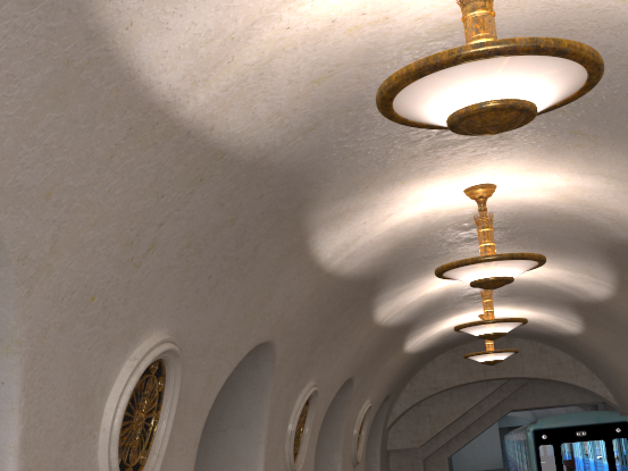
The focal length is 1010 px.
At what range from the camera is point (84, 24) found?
4.02 m

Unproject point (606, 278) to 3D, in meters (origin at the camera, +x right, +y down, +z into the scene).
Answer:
(3.75, 0.56, 12.98)

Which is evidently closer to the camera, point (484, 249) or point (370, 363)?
point (484, 249)

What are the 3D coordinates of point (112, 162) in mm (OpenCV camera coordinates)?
(-1003, -362, 5017)

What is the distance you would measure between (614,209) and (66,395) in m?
5.92

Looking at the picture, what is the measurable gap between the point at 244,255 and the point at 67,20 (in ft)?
12.6

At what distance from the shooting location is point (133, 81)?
4616 mm

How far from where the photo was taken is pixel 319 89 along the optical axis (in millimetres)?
5973

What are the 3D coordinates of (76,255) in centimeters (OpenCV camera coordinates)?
(-124, 11, 525)

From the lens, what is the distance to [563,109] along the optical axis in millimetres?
7203

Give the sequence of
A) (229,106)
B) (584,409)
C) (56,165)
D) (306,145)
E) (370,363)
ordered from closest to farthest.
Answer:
(56,165), (229,106), (306,145), (370,363), (584,409)

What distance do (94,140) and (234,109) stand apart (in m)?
1.06

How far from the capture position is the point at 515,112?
14.5ft

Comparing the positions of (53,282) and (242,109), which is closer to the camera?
(53,282)

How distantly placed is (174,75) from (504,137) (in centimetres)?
374

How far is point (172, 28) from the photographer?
4486 millimetres

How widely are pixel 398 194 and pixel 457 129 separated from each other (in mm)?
4281

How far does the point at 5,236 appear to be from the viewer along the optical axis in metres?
4.54

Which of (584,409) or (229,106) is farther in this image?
(584,409)

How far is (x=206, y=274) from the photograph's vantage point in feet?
23.5

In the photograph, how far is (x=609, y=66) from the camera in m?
6.31

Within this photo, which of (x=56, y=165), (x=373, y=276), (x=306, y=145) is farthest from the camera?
(x=373, y=276)

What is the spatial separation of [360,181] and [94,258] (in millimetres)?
3052
